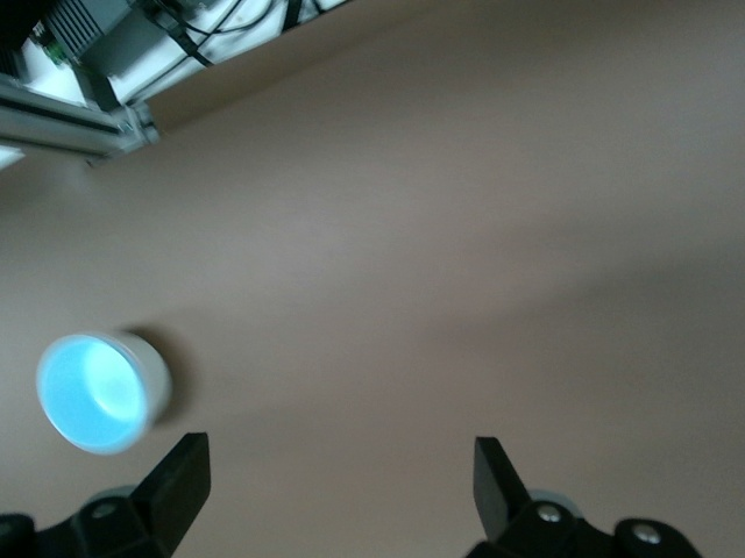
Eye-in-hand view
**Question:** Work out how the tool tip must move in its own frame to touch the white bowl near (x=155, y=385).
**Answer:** Move the gripper 21.9 centimeters left, 8.6 centimeters down and 30.3 centimeters forward.

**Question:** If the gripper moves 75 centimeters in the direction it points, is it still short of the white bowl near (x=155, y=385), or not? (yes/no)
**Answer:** no

